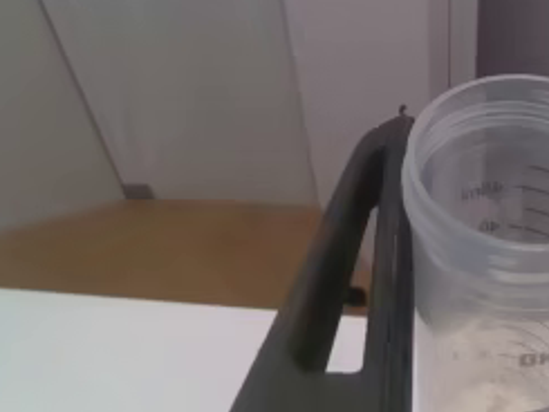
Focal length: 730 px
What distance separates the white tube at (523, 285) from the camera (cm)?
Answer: 9.1 centimeters
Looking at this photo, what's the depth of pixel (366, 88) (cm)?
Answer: 103.8 centimeters
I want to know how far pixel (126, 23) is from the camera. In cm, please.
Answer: 125.7 centimeters
